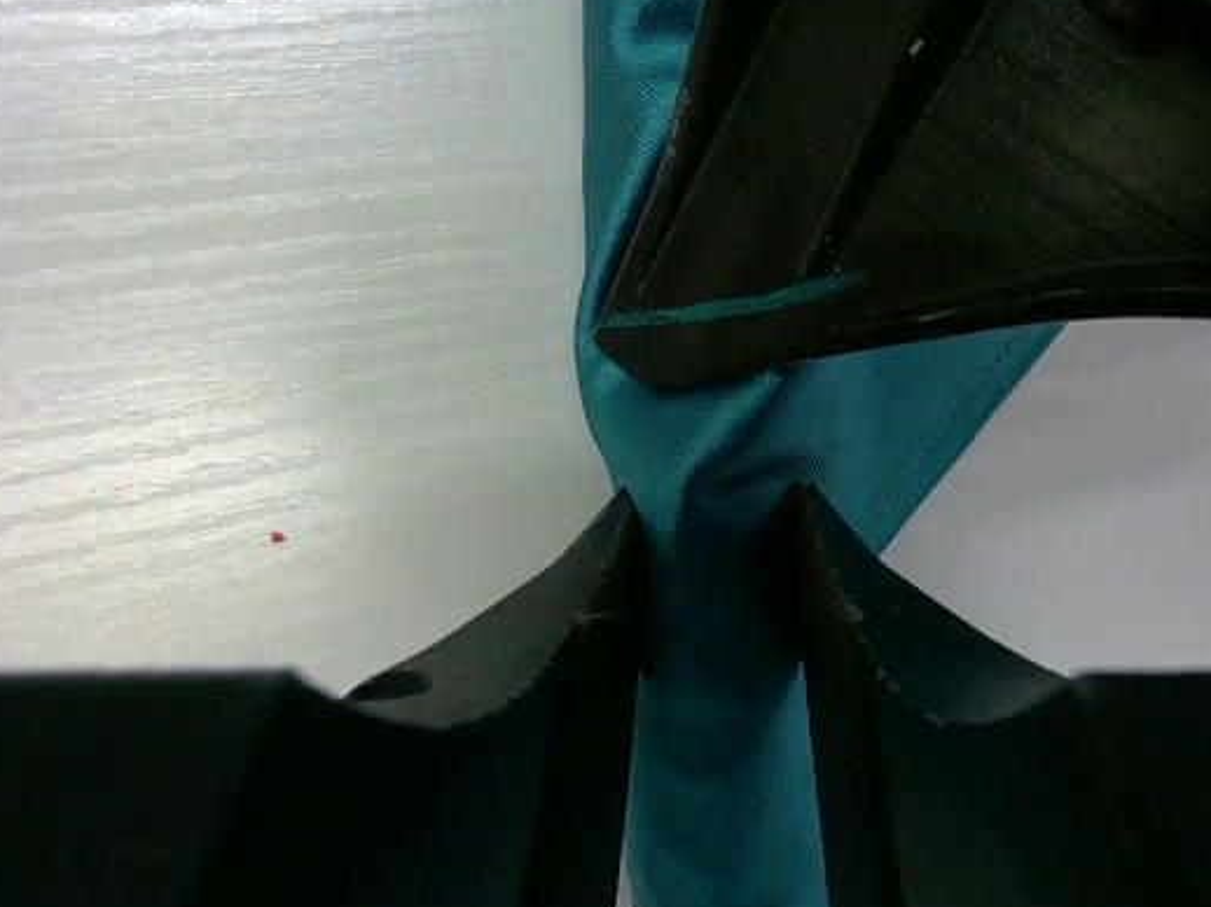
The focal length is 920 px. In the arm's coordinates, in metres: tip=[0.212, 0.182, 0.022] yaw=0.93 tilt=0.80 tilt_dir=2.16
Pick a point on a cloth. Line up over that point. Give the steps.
Cloth: pixel (868, 426)
Going straight down, the gripper lands at: (715, 510)
Offset right in the picture ≈ 0.032 m
Offset up in the picture ≈ 0.010 m
Picture right, in the arm's axes = (cos(yaw), sin(yaw)) = (cos(0.93), sin(0.93)) = (0.598, 0.802)
Picture up, in the arm's axes = (-sin(yaw), cos(yaw)) = (-0.802, 0.598)
Move = offset right * picture right + offset up * picture up = 0.032 * (0.598, 0.802) + 0.010 * (-0.802, 0.598) = (0.011, 0.032) m
Target = tip + move = (0.212, 0.182) + (0.011, 0.032) = (0.223, 0.214) m
Distance to move = sqrt(0.011^2 + 0.032^2) = 0.034 m
Lined up before the move (within 0.02 m)? 0.034 >= 0.02, so no
